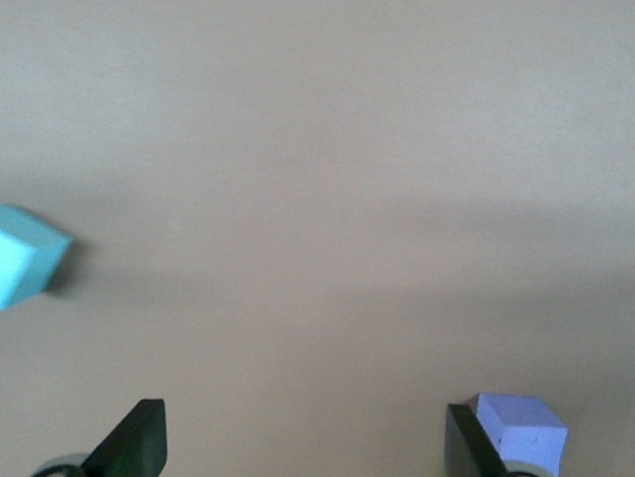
**Question:** Guess how far the teal-blue cube near (1, 255) is from the lens.
**Answer:** Approx. 36.8 cm

**Question:** Guess how far the point at (252, 185) is from the lens.
**Answer:** Approx. 42.7 cm

**Question:** Guess how far the purple block near (527, 429) is from the lens.
**Answer:** Approx. 41.2 cm

**Question:** Guess how far the point at (46, 59) is from the lens.
**Answer:** Approx. 40.2 cm

